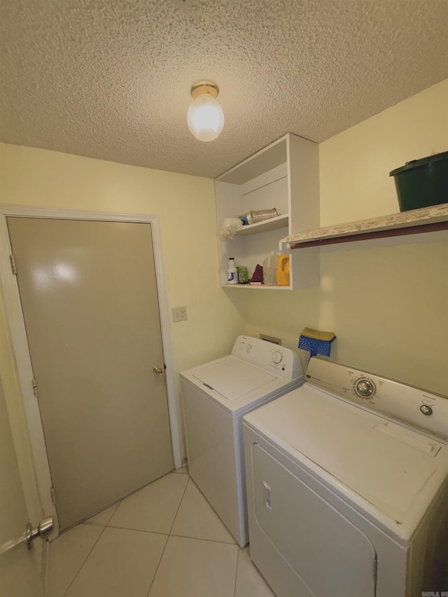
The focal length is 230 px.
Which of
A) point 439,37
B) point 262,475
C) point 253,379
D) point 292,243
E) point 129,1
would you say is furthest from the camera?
point 253,379

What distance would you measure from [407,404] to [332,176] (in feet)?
4.35

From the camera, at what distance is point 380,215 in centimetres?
128

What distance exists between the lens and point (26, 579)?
28.9 inches

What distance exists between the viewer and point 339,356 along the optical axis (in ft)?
5.03

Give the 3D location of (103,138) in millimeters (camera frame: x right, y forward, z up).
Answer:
(-670, 1298, 885)

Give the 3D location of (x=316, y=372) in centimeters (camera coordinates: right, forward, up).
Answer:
(58, 147, -46)

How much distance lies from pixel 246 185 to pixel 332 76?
110 cm

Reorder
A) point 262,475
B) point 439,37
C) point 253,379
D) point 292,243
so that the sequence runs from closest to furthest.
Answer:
point 439,37, point 262,475, point 292,243, point 253,379

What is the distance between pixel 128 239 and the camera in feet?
5.40

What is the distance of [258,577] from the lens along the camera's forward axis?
1280 millimetres

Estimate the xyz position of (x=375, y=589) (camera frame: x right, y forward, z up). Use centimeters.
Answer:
(48, 74, -92)

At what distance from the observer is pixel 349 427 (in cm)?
110

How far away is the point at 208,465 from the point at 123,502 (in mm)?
761

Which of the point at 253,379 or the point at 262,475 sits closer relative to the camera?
the point at 262,475

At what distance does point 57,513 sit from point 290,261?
2217mm

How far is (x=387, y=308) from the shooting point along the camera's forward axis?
4.22 feet

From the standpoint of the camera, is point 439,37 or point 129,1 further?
point 439,37

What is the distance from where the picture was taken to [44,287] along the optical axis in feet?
4.60

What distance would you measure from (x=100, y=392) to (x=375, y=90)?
7.47 feet

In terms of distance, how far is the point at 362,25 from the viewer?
2.43ft

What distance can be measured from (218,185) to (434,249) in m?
1.53

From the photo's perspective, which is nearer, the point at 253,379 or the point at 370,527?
the point at 370,527
